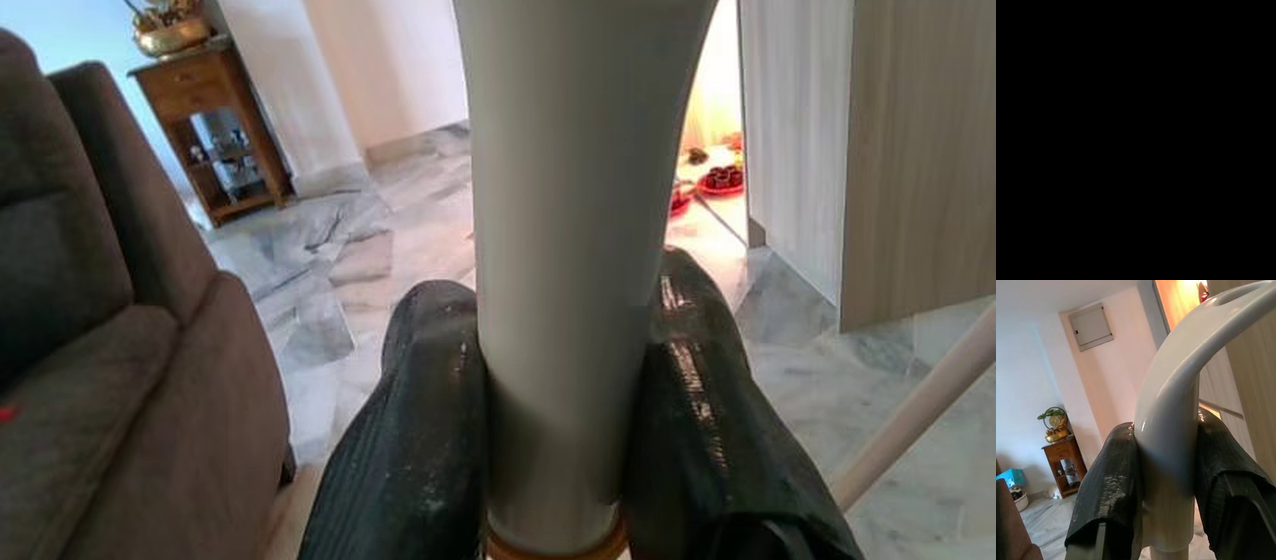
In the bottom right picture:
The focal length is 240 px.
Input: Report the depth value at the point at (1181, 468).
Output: 7.4 cm
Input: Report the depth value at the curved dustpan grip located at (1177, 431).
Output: 6.8 cm
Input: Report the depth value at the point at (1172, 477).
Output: 7.6 cm
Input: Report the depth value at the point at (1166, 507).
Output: 8.4 cm
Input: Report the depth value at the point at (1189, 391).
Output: 6.3 cm
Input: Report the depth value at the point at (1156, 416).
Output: 6.7 cm
